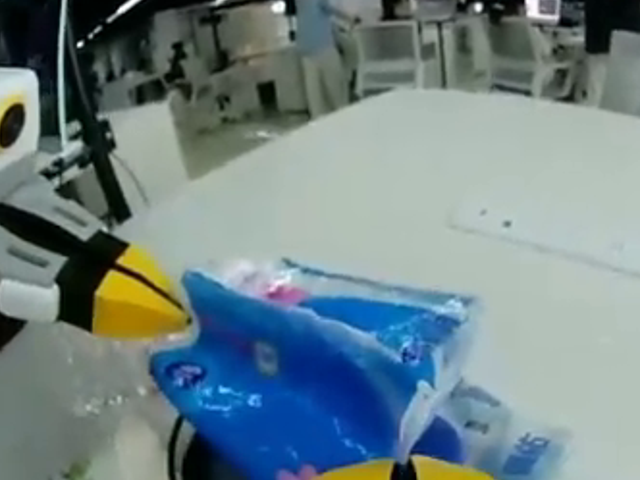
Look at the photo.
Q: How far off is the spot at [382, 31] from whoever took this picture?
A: Its depth is about 262.6 centimetres.
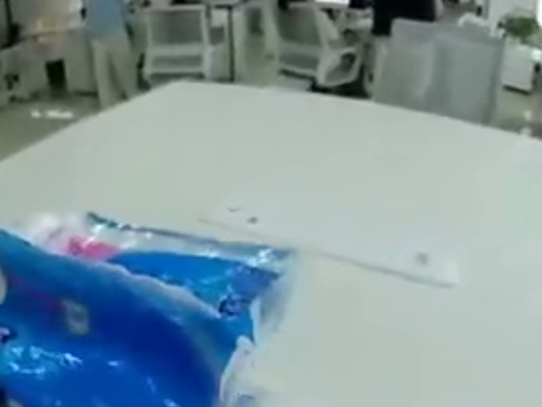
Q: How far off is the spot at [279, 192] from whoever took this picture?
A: Its depth is about 55.3 centimetres.
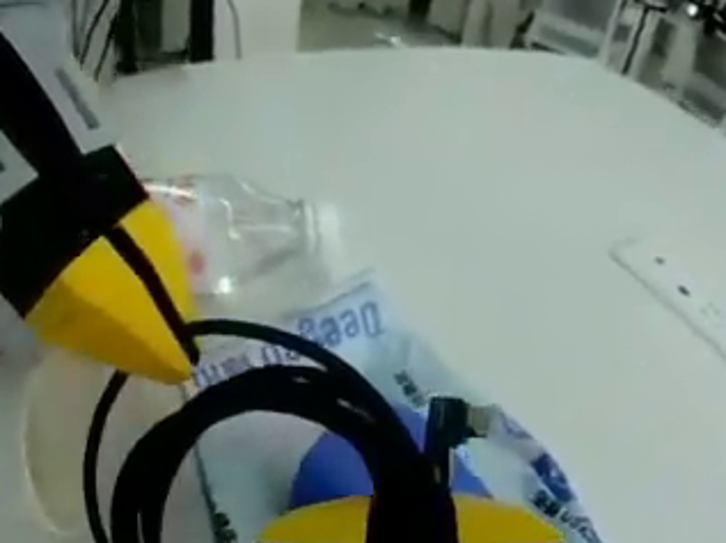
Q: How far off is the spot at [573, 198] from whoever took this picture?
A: Its depth is about 38.0 centimetres.
